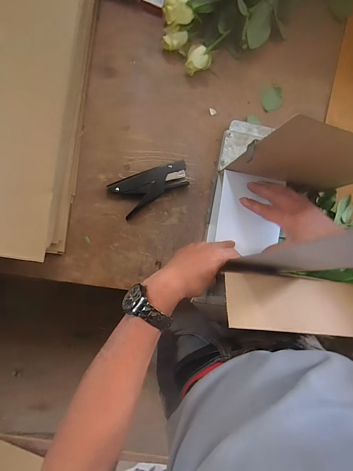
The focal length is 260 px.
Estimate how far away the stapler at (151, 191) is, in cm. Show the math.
Edges: (121, 196), (183, 160)
True size ≈ 14.0 cm
Size in the image = sqrt((183 - 121)^2 + (196 - 160)^2) = 72 px
Distance = focal length * true size / size in the image = 260 * 14.0 / 72 = 50.6 cm
